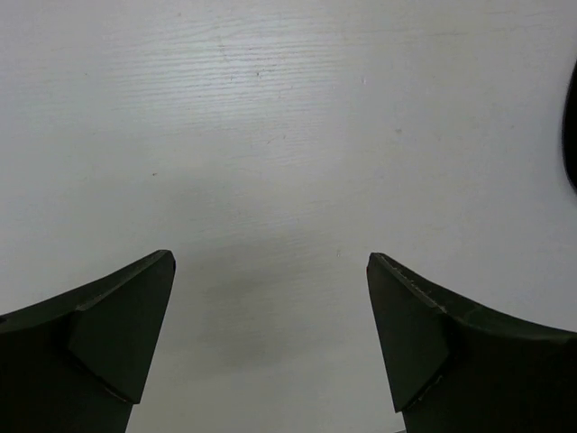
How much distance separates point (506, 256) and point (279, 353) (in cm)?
24.1

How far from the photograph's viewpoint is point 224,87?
27.9 cm

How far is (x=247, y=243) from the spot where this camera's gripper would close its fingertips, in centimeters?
15.5

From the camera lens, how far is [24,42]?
25.2 cm

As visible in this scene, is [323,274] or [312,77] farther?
[323,274]

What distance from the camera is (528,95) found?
322 millimetres

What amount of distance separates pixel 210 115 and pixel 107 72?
3.20 inches

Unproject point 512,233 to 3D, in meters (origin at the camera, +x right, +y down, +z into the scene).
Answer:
(0.226, 0.013, 0.344)

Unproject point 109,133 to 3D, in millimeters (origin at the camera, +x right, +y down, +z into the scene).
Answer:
(-133, -67, 271)

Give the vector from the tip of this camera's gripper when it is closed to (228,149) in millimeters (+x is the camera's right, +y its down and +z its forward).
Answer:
(-38, -74, 138)

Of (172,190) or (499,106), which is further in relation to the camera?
(499,106)

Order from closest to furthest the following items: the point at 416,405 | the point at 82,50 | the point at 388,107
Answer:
the point at 416,405, the point at 82,50, the point at 388,107

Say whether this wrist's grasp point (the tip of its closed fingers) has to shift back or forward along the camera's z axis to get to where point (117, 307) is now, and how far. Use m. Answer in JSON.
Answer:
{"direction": "back", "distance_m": 0.048}

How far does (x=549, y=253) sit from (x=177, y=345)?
37.4cm

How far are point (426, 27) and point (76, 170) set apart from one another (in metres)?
0.310

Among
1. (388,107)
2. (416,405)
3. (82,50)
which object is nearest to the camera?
(416,405)

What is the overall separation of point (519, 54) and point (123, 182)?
1.186 ft

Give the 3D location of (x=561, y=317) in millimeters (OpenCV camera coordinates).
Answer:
(297, 103, 371)

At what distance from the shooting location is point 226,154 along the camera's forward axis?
0.288m

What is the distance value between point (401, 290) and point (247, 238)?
206 mm

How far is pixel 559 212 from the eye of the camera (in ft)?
1.143

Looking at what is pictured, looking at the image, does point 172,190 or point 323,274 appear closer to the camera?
point 172,190

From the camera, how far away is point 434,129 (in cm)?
31.3

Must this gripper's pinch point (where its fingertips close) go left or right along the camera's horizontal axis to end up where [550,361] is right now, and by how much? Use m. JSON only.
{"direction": "right", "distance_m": 0.042}

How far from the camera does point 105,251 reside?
0.936 feet

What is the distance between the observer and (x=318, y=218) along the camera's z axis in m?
0.309

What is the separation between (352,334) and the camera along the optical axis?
33.4cm
